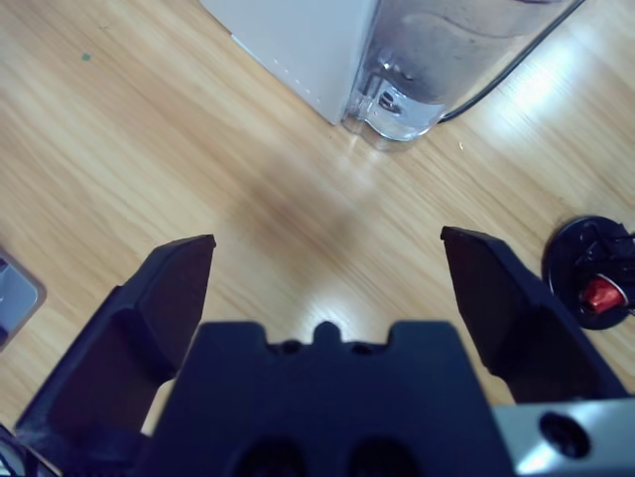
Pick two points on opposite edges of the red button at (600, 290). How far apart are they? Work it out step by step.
Real size ≈ 3.0 cm
Edge pixels: (596, 276), (607, 310)
Size in the image = √((607 − 596)² + (310 − 276)²) = 36 px
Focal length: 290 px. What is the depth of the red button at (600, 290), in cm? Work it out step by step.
Distance from the camera = focal length × real size ÷ size in the image = 290 × 3.0 ÷ 36 = 24.2 cm
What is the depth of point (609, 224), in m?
0.283
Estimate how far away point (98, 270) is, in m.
0.244
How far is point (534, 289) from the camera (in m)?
0.074
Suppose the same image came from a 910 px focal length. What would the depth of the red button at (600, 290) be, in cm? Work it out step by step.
Distance from the camera = focal length × real size ÷ size in the image = 910 × 3.0 ÷ 36 = 75.8 cm
